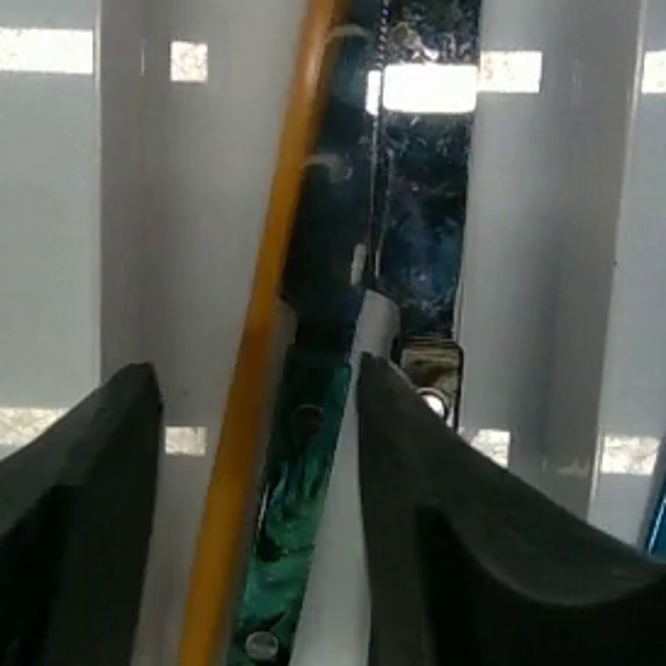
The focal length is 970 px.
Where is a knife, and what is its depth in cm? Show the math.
Pixel: (386, 189)
Endpoints: (291, 241), (460, 268)
Apparent size = √((460 - 291)² + (268 - 241)²) = 171 px
Physical size ≈ 3.1 cm
Distance from the camera = focal length · physical size / apparent size = 970 · 3.1 / 171 = 17.6 cm
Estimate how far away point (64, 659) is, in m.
0.09
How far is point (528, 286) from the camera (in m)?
0.18
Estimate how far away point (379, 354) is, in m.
0.18
